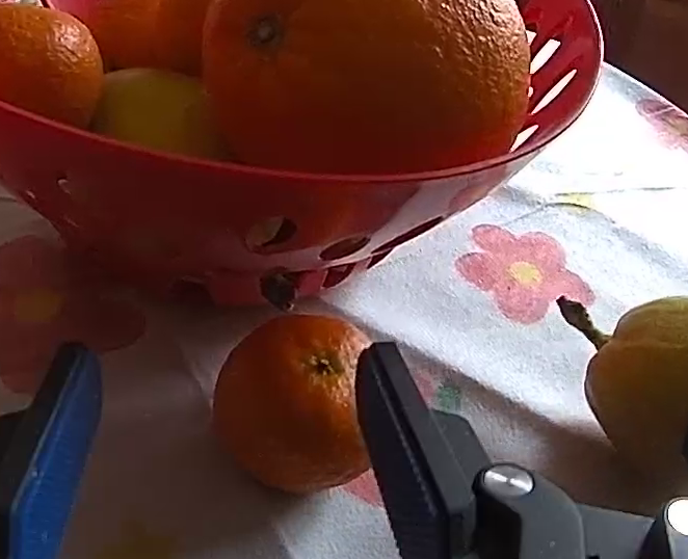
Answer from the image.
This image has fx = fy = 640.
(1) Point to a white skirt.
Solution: white skirt not found
(2) If I'm looking through this camera, how far away is the spot at x=173, y=236?
Solution: around 136mm
(3) Find a mandarin. Give the pixel, then the depth in mm.
Solution: x=289, y=416, 141mm
